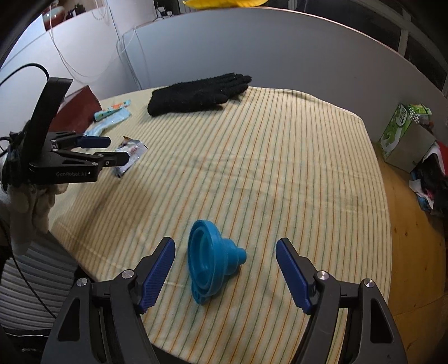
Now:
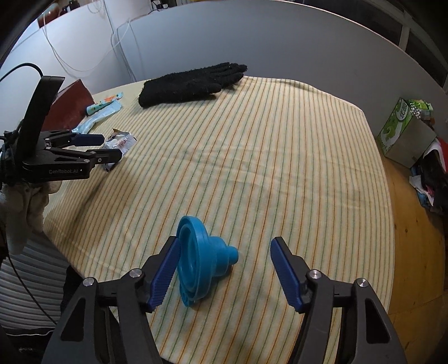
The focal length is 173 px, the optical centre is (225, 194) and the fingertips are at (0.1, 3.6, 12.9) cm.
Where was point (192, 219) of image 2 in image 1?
[206, 222]
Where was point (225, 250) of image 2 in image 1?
[234, 251]
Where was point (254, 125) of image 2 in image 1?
[259, 135]
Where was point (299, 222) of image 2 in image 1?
[301, 225]
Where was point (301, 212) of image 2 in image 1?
[303, 216]
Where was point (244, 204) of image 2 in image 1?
[251, 209]
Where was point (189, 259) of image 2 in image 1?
[201, 259]
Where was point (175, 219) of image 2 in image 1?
[188, 223]
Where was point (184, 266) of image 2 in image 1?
[196, 266]
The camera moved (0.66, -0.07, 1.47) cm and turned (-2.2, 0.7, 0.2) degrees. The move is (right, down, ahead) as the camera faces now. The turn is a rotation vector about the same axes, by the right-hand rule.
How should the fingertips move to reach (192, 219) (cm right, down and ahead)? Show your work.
In image 1: (206, 222)
Lens distortion: small
Without the rotation = (206, 222) rotated by (2.2, -0.7, -0.2) degrees = (204, 215)
Parallax in x = 204 - 192 = 12 px
Pixels from centre = 204 - 225 = -21 px
Depth = (focal length * move right - pixels from centre * move ahead) / parallax = (173 * 0.66 - (-21) * 1.47) / 12 = (114.18 - (-30.87)) / 12 = 145.05 / 12 = 12.1 cm
Right of the camera = (x - centre x) * depth / focal length = (192 - 225) * 12.1 / 173 = -2.3 cm
Down from the camera = (y - centre y) * depth / focal length = (219 - 194) * 12.1 / 173 = 1.7 cm
From the fingertips = (right, down, depth) - fingertips = (-2.3, 1.7, 12.1) - (0.1, 3.6, 12.9) = (-2.4, -1.9, -0.8) cm
If I closed now, would that point be between the fingertips? no
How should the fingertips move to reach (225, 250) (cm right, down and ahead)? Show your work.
In image 1: (234, 251)
Lens distortion: small
Without the rotation = (234, 251) rotated by (2.2, -0.7, -0.2) degrees = (232, 244)
Parallax in x = 232 - 225 = 7 px, too small to triangulate
Depth ≈ 12.2 cm
Right of the camera ≈ 0.0 cm
Down from the camera ≈ 4.1 cm
From the fingertips = (right, down, depth) - fingertips = (0.0, 4.1, 12.2) - (0.1, 3.6, 12.9) = (-0.1, 0.5, -0.7) cm
If I closed now, would that point be between the fingertips? yes
